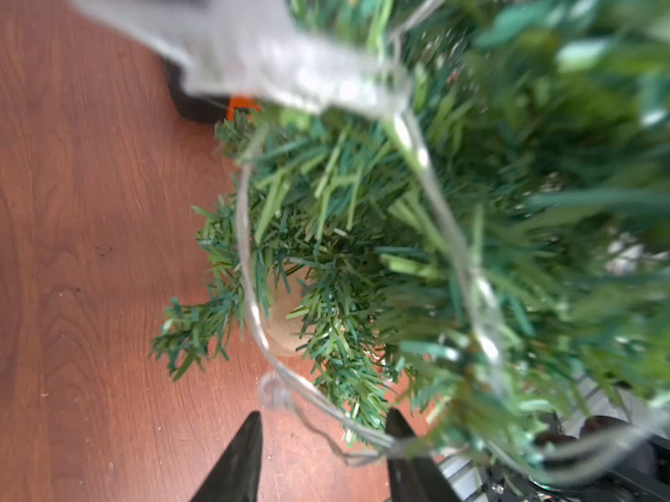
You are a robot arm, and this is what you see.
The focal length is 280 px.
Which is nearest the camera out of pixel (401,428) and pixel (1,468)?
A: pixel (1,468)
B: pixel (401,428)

B

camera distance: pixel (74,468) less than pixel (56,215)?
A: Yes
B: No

A

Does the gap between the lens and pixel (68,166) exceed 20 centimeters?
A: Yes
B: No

A

